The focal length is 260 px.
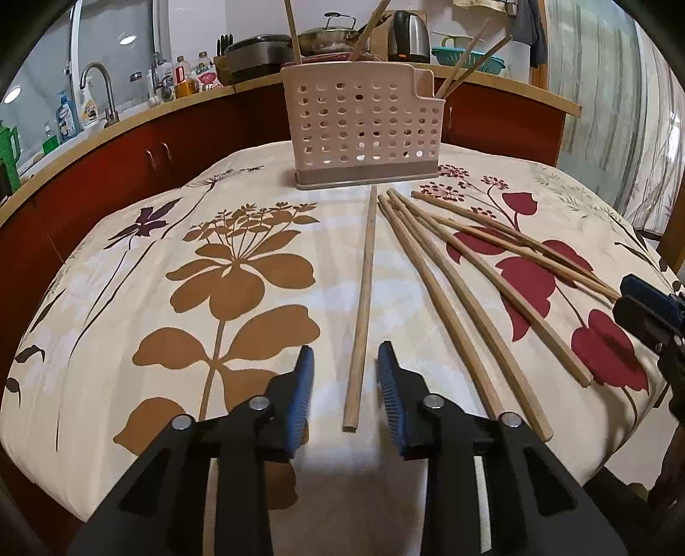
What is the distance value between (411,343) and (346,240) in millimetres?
104

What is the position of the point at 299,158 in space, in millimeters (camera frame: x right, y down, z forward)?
(-49, -142, 261)

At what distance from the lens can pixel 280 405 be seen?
0.081m

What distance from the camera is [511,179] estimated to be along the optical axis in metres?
0.315

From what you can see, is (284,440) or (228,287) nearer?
(284,440)

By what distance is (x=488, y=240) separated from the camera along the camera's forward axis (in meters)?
0.199

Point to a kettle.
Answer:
(408, 36)

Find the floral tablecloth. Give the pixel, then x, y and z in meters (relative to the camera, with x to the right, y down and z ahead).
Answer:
[213, 299], at (-0.091, 0.009, 0.167)

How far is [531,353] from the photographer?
123mm

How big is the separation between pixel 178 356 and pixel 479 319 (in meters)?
0.183

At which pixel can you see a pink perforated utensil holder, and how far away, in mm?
(364, 132), 247 mm

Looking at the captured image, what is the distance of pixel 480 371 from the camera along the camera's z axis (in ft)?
0.383

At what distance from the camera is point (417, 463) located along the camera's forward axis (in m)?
0.092

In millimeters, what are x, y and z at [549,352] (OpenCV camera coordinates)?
(126, 40, 121)

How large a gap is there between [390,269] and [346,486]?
13.8cm

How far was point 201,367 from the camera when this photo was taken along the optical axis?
5.12 inches

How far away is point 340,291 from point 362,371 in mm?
57

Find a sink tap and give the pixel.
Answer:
(110, 90)

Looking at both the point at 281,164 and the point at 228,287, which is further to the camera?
the point at 281,164

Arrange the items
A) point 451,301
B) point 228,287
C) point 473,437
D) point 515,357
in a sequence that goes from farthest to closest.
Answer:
point 228,287
point 451,301
point 515,357
point 473,437

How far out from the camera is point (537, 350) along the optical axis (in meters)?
0.124
